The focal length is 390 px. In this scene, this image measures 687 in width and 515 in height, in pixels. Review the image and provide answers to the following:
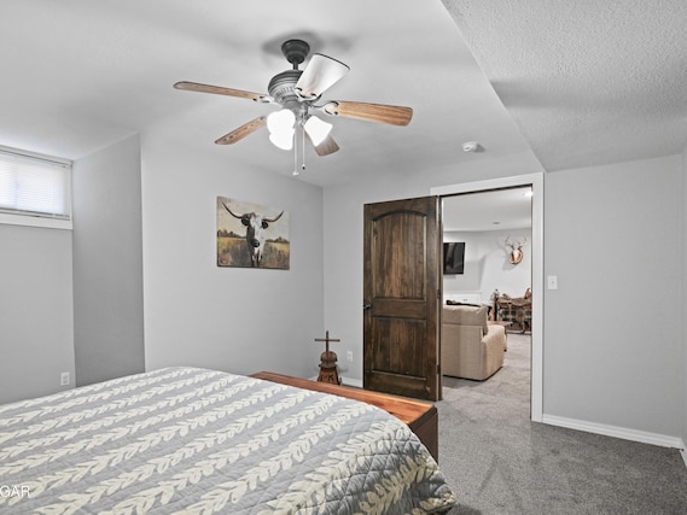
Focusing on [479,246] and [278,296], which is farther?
[479,246]

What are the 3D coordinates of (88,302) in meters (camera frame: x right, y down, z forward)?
(-2.16, 0.38, 3.23)

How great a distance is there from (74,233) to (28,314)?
760 millimetres

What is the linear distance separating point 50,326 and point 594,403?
453 cm

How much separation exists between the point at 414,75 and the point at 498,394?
3353 millimetres

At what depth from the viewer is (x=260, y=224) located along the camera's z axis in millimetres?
3808

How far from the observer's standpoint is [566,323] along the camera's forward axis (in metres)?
3.36

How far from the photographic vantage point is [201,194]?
326 cm

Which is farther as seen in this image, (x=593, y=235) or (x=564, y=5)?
(x=593, y=235)

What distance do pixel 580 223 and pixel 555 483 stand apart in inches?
77.9

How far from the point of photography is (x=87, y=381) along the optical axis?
3290 mm

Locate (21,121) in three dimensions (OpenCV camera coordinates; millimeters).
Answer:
(-2194, -928, 2575)

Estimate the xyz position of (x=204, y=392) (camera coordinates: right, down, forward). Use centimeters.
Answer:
(-66, 64, 184)

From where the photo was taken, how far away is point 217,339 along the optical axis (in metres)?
3.36

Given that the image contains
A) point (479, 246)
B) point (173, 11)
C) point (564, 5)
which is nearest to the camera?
point (564, 5)

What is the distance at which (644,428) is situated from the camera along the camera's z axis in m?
3.04

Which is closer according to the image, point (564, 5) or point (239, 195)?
point (564, 5)

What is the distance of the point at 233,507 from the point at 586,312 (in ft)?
10.6

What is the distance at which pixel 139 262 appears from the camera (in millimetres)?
2836

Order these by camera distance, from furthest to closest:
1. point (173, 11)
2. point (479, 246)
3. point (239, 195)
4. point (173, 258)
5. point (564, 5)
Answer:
point (479, 246), point (239, 195), point (173, 258), point (173, 11), point (564, 5)

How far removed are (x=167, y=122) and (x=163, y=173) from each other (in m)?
0.46

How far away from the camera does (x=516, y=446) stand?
9.49ft

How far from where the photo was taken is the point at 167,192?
300 cm
